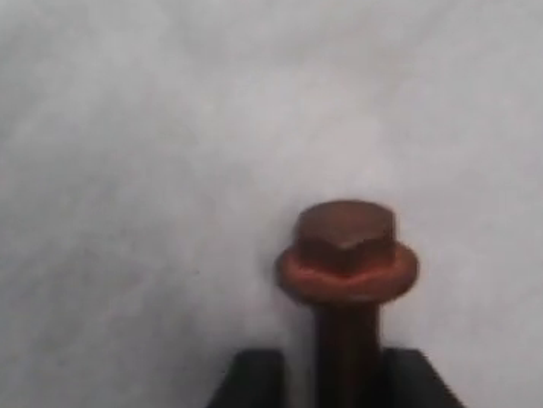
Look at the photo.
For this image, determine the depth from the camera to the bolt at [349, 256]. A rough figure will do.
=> 10 cm.
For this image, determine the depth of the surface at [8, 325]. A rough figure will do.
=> 11 cm.
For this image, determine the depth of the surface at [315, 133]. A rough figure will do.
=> 11 cm.
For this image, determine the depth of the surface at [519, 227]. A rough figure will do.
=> 12 cm.
